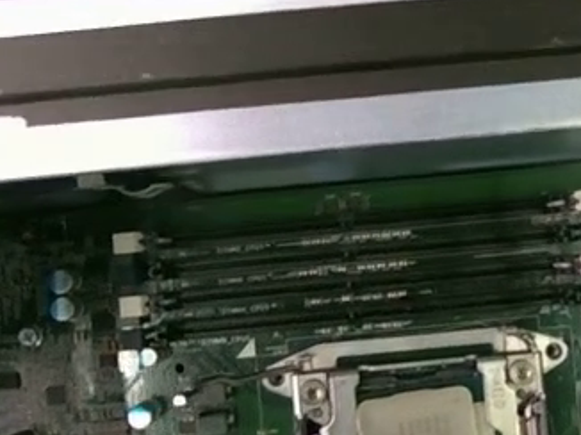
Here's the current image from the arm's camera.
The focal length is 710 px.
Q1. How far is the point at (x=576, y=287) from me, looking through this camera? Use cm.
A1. around 22.0 cm

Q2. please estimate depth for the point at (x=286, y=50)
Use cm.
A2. around 9.1 cm

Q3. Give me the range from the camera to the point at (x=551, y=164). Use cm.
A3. around 23.2 cm

